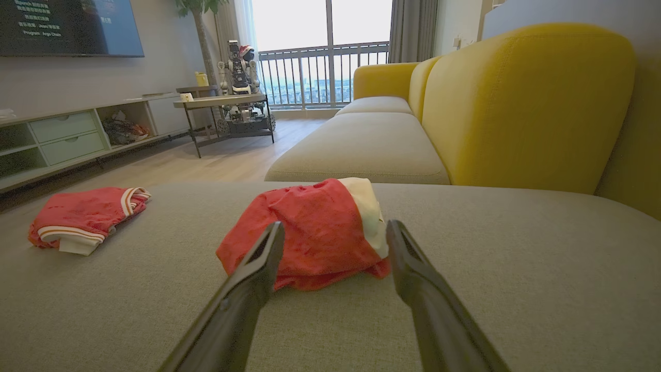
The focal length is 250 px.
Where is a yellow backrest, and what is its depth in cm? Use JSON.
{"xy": [529, 92], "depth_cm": 52.6}
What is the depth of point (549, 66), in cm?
49.9
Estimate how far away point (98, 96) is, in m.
2.212
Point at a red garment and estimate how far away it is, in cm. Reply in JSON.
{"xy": [329, 252], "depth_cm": 24.8}
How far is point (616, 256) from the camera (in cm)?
29.4
